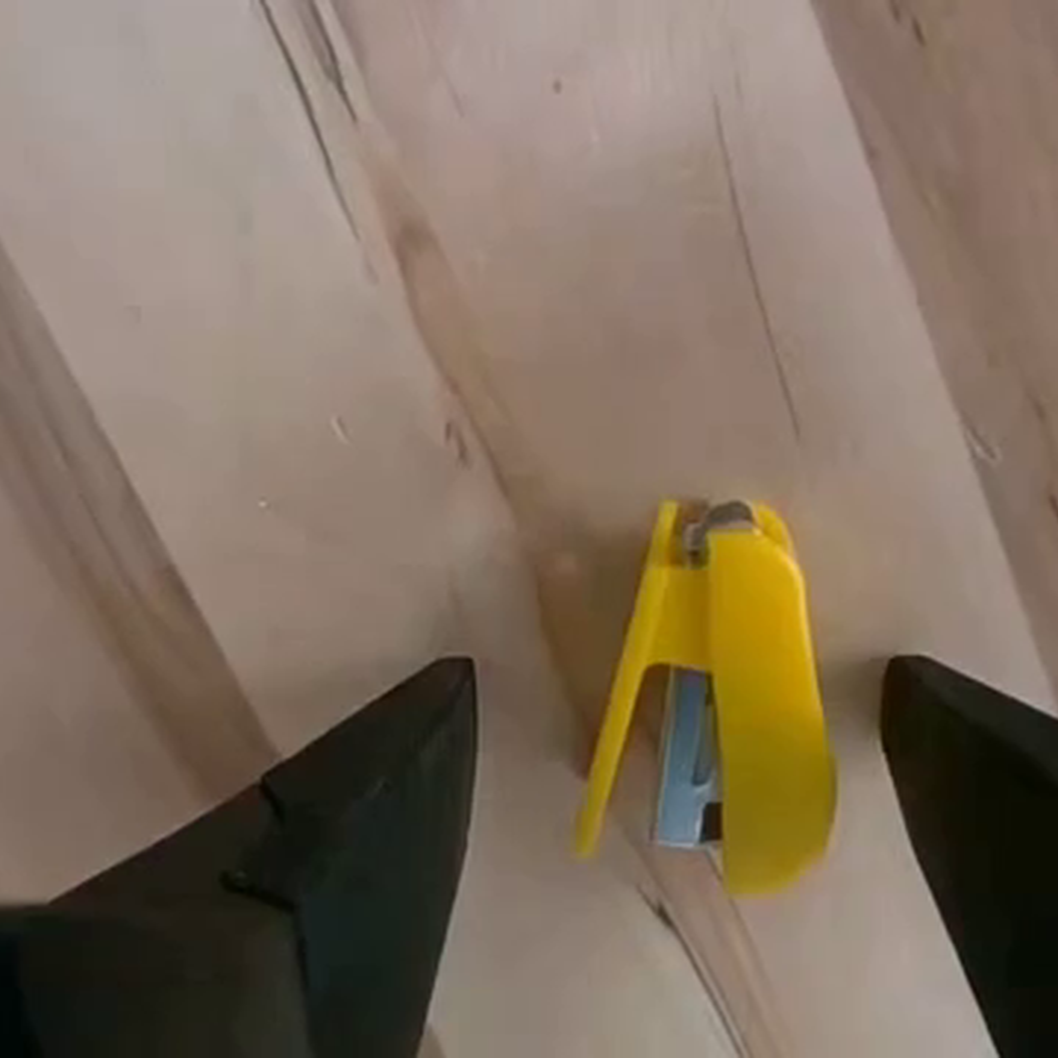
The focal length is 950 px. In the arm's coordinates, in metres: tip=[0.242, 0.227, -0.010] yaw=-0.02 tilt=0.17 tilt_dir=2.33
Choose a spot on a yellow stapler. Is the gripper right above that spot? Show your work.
Yellow stapler: at (721, 706)
Going straight down, the gripper lands at: (694, 690)
Error right in the image ~ 0.003 m
Error up in the image ~ 0.004 m
Image right, in the arm's axes = (cos(yaw), sin(yaw)) = (cos(-0.02), sin(-0.02)) = (1.000, -0.020)
Image up, in the arm's axes = (-sin(yaw), cos(yaw)) = (0.020, 1.000)
Move = error right * image right + error up * image up = 0.003 * (1.000, -0.020) + 0.004 * (0.020, 1.000) = (0.003, 0.004) m
Target = tip + move = (0.242, 0.227) + (0.003, 0.004) = (0.245, 0.231) m
Length of the move = sqrt(0.003**2 + 0.004**2) = 0.005 m
Lined up (within 0.02 m)? 0.005 < 0.02, so yes
